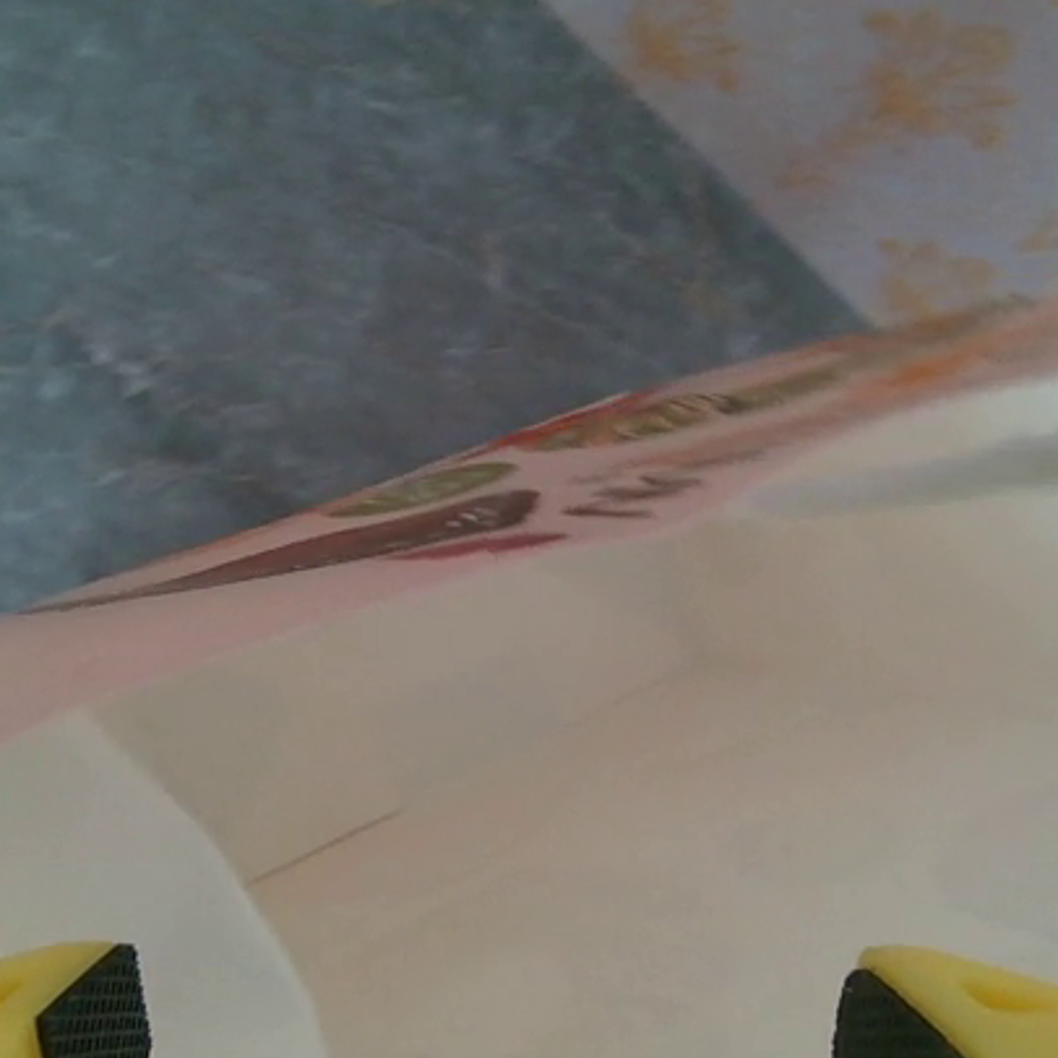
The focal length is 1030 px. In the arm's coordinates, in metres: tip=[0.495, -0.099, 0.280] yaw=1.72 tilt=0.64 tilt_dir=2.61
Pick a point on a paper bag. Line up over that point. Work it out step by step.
Paper bag: at (496, 793)
Going straight down, the gripper lands at: (212, 792)
Offset right in the picture ≈ 0.069 m
Offset up in the picture ≈ -0.004 m
Picture right, in the arm's axes = (cos(yaw), sin(yaw)) = (cos(1.72), sin(1.72)) = (-0.149, 0.989)
Picture up, in the arm's axes = (-sin(yaw), cos(yaw)) = (-0.989, -0.149)
Move = offset right · picture right + offset up · picture up = 0.069 · (-0.149, 0.989) + (-0.004) · (-0.989, -0.149) = (-0.006, 0.069) m
Goal = tip + move = (0.495, -0.099) + (-0.006, 0.069) = (0.489, -0.030) m
Length of the move = √((-0.006)² + 0.069²) = 0.069 m
Lined up already (within 0.02 m)? 0.069 ≥ 0.02, so no
